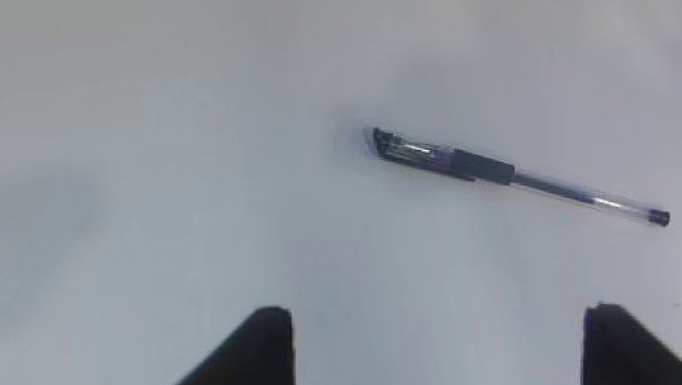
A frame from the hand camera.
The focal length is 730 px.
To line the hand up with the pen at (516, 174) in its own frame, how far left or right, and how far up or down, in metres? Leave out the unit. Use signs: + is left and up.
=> -0.039, -0.057
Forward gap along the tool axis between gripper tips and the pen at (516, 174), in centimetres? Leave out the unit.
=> 22.2
